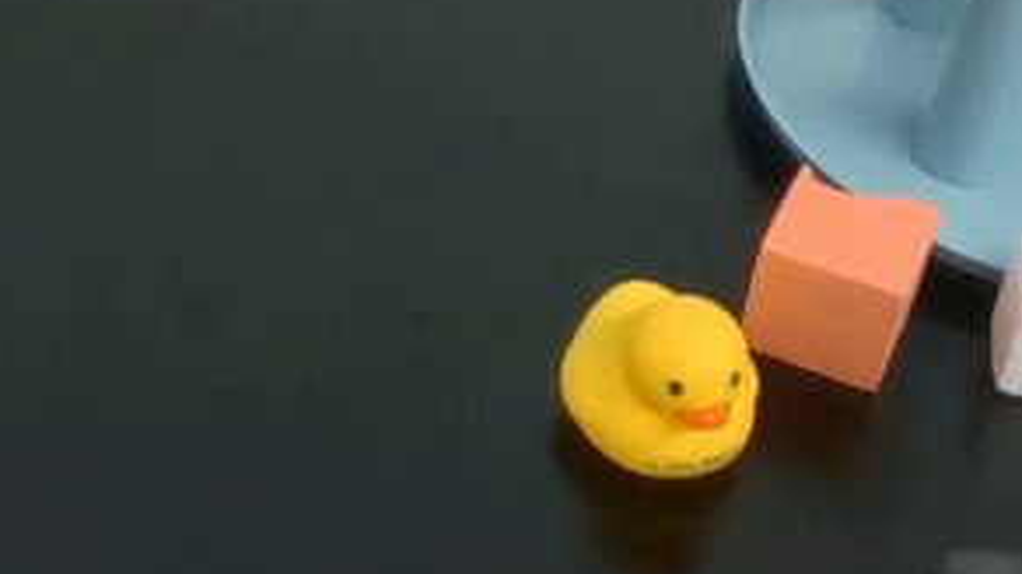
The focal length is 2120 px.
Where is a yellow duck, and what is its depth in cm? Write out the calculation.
Position in the image: (659, 372)
Edges: (565, 354), (753, 410)
Size in pixels = sqrt((753 - 565)^2 + (410 - 354)^2) = 196 px
True size ≈ 4.7 cm
Distance from the camera = focal length * true size / size in pixels = 2120 * 4.7 / 196 = 50.8 cm
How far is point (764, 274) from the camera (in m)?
0.547
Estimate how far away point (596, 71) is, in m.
0.652
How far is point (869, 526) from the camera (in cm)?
51.5
